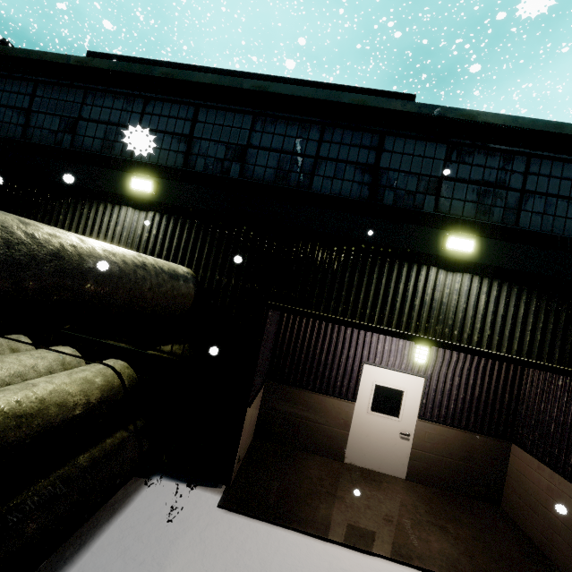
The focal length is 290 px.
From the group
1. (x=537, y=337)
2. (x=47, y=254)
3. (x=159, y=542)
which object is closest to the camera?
(x=47, y=254)

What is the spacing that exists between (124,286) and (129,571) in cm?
350

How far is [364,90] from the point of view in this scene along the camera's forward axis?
28.5ft

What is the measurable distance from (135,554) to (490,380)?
7632 mm

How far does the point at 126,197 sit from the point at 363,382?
6866 mm

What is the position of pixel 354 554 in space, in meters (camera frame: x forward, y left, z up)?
(4.51, -1.09, -4.22)

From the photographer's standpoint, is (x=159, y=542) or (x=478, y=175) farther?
(x=478, y=175)

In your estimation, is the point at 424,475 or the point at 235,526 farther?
the point at 424,475

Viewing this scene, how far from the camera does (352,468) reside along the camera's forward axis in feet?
22.6

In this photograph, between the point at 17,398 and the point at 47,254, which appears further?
the point at 17,398

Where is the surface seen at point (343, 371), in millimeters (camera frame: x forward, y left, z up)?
(7208, -1445, -2137)

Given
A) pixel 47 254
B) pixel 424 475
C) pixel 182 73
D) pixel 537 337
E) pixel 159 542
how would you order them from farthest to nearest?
pixel 424 475
pixel 182 73
pixel 537 337
pixel 159 542
pixel 47 254

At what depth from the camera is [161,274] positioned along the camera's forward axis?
4229mm

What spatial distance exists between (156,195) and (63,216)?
2081mm

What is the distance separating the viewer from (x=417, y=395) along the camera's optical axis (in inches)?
277

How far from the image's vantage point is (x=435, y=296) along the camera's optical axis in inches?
205

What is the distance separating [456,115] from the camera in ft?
17.2

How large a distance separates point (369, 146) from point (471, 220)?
2.38m

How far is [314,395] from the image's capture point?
7.23 m

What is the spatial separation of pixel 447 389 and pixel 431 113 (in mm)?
6071

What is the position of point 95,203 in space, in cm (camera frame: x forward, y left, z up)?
(598, 398, 172)

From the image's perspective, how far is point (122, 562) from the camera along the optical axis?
360 cm

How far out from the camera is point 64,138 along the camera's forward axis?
6318 mm
